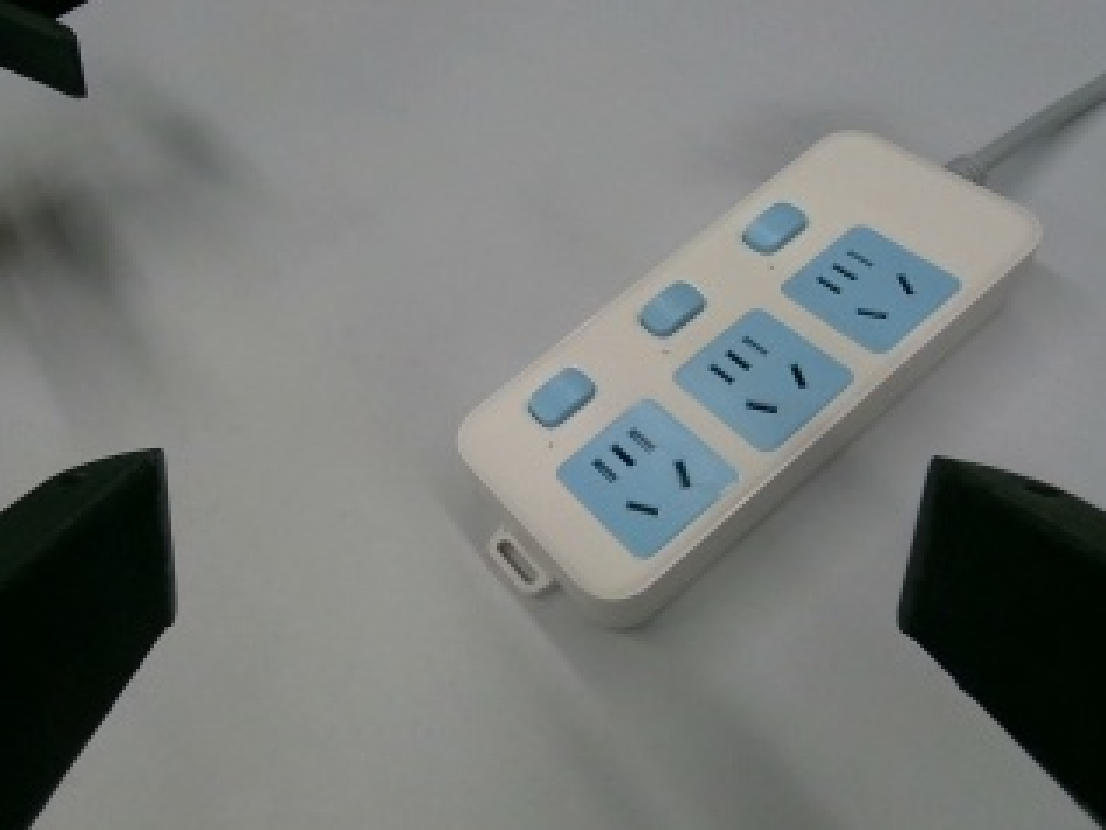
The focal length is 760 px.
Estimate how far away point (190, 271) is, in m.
0.33
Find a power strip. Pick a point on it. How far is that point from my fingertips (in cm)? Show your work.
Where the fingertips would meet: pixel (517, 461), depth ≈ 11.2 cm
Power strip: pixel (750, 372), depth ≈ 20.5 cm
Ahead = object depth − fingertip depth = 20.5 − 11.2 = 9.3 cm
Right of the fingertips ≈ 7.0 cm
Down from the fingertips ≈ -1.8 cm
Distance = √(ahead² + right² + down²) = √(9.3² + 7.0² + (-1.8)²) = 11.8 cm
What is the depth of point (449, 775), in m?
0.20
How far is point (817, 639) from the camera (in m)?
0.20
